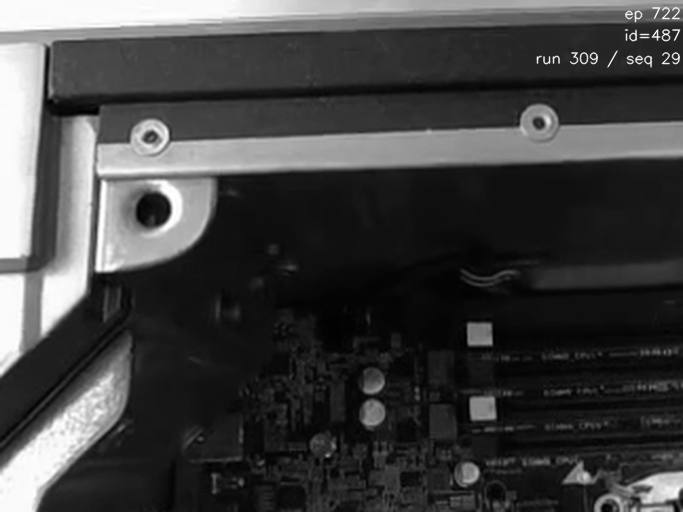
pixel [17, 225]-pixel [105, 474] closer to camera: pixel [17, 225]
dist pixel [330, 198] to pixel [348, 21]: 19.1 centimetres
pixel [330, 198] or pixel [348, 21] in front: pixel [330, 198]
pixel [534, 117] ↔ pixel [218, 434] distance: 14.7 centimetres
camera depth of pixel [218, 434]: 22.6 centimetres
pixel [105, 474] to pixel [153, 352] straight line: 5.9 centimetres
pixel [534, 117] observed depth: 10.6 centimetres
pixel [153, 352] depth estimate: 13.3 centimetres
